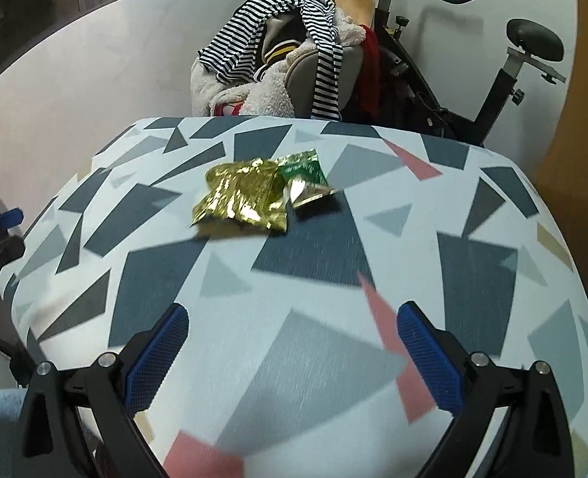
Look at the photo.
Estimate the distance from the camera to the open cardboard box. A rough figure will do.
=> I can't answer that: there isn't an open cardboard box in the photo.
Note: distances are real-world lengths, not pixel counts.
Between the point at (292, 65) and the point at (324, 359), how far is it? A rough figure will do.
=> Looks like 63 centimetres.
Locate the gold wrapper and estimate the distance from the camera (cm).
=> (242, 198), 28 centimetres
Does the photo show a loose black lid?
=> No
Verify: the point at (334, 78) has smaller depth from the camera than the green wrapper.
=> No
